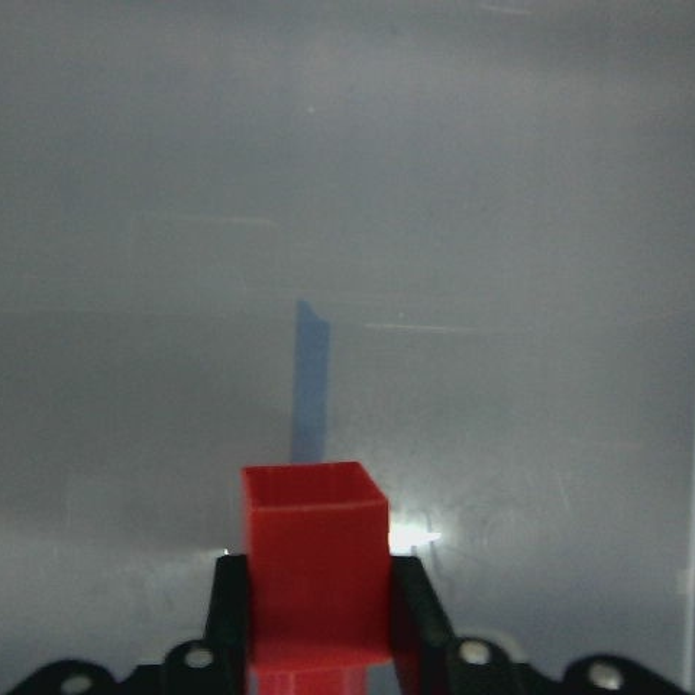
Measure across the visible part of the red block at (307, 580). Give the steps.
True size ≈ 3.0 cm
Edges: (251, 583), (388, 576)
Apparent size = sqrt((388 - 251)^2 + (583 - 576)^2) = 137 px
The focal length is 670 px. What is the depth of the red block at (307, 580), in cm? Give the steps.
Distance from the camera = focal length * true size / apparent size = 670 * 3.0 / 137 = 14.7 cm
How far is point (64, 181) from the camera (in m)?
0.185
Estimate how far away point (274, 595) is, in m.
0.143
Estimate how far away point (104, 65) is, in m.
0.187
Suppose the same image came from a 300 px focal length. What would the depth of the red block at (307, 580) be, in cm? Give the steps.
Distance from the camera = focal length * true size / apparent size = 300 * 3.0 / 137 = 6.6 cm
